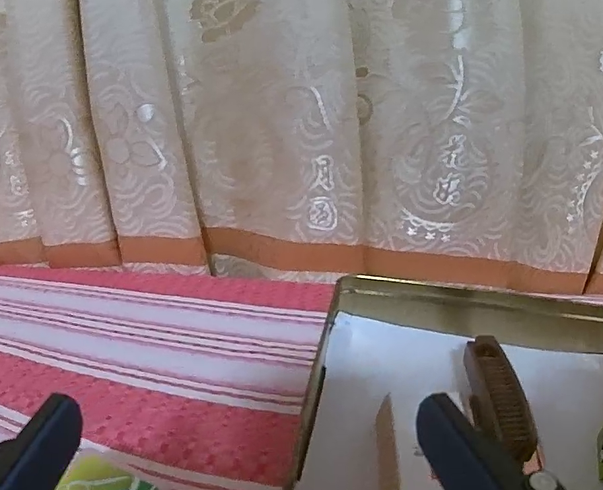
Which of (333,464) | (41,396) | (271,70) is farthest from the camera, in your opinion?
(271,70)

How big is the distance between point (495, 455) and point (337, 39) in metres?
0.304

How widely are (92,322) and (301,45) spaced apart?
0.923 feet

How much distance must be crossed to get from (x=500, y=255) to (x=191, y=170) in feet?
1.028

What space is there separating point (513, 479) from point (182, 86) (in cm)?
38.2

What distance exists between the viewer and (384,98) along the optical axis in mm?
331

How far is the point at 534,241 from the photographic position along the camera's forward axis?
37.1 centimetres

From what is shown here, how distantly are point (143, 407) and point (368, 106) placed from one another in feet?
0.966

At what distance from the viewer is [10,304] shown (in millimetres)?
310

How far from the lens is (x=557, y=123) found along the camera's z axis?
322 millimetres

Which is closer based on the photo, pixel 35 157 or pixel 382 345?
pixel 382 345

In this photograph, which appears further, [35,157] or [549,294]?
[549,294]

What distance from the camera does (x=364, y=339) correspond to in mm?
278

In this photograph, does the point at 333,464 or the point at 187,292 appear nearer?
the point at 333,464

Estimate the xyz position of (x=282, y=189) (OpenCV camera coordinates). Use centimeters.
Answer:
(-1.7, -4.9, 35.8)

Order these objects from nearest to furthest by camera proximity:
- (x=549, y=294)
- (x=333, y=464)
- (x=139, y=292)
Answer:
1. (x=333, y=464)
2. (x=139, y=292)
3. (x=549, y=294)

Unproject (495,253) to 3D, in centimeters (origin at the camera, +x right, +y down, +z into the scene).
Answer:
(19.5, 0.5, 37.2)

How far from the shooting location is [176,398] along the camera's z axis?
226 millimetres

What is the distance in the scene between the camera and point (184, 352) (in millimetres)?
271

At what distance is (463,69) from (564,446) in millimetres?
290

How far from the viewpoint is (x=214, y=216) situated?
390 millimetres

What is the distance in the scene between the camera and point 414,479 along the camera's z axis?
144 mm

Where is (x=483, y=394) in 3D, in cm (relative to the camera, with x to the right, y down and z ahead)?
(10.1, 7.7, 19.2)
